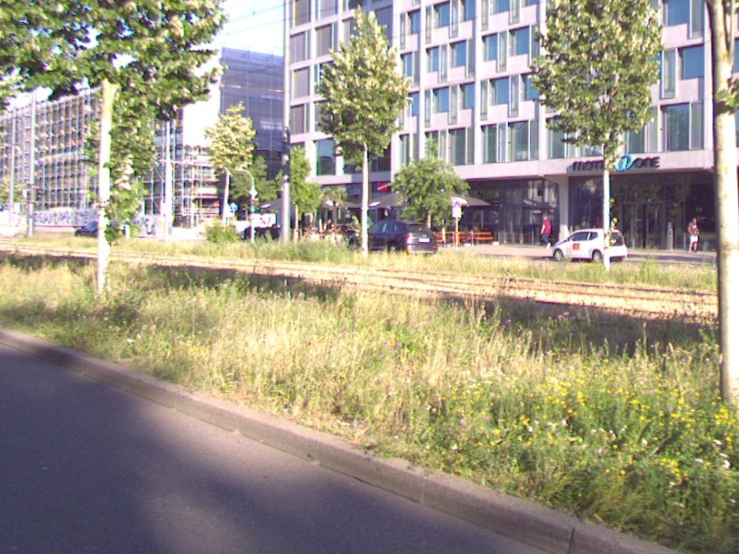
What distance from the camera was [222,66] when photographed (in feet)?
43.4

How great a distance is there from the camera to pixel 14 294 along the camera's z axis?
1383cm

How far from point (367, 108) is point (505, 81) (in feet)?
90.5

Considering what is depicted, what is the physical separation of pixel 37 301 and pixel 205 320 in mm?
3908

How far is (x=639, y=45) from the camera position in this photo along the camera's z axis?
18.1m

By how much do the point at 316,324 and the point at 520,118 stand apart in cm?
4293

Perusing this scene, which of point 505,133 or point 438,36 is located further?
point 438,36

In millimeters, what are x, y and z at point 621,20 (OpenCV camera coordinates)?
(6058, -6000, 19477)

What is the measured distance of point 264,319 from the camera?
405 inches

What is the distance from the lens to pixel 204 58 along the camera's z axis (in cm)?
1311

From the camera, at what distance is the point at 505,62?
5078 cm

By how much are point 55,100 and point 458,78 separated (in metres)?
44.1

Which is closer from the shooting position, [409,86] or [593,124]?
[593,124]

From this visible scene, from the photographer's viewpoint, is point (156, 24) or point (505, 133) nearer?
point (156, 24)

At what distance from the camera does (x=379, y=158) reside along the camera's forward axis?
27822 millimetres

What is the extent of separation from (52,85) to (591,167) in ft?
122

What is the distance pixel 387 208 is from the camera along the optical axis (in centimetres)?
5640

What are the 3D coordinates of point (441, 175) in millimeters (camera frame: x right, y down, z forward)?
(4028, -5455, 47058)

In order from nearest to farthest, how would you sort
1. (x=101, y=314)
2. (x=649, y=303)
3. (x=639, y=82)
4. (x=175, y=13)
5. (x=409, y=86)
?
(x=101, y=314), (x=649, y=303), (x=175, y=13), (x=639, y=82), (x=409, y=86)

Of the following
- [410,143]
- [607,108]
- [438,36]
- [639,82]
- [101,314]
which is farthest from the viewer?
[438,36]

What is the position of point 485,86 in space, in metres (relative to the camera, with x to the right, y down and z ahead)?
(7.29, -11.64, 52.67)

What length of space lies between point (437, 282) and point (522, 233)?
1435 inches

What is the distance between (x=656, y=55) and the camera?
18.5m
